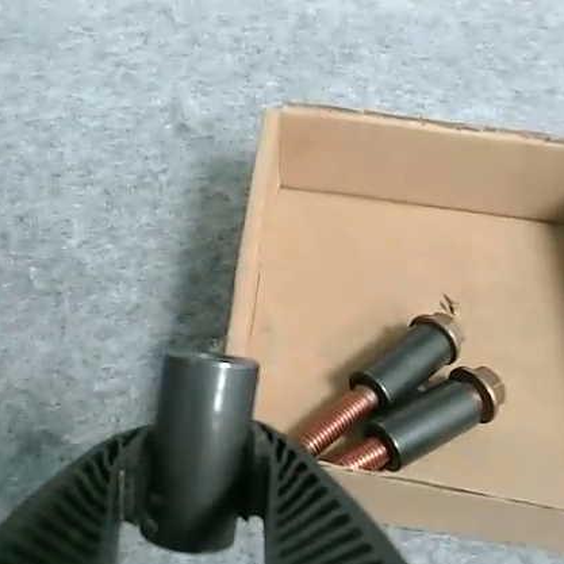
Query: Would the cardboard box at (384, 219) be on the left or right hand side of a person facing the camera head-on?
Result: Left
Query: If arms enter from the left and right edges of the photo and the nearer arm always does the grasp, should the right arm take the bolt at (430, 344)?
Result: Yes
